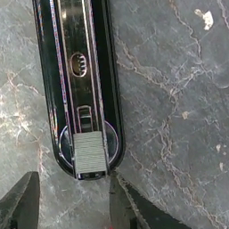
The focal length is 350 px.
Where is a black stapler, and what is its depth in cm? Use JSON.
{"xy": [78, 57], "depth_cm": 14.1}
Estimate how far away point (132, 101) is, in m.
0.17
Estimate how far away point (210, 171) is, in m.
0.18
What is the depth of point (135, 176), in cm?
18.6
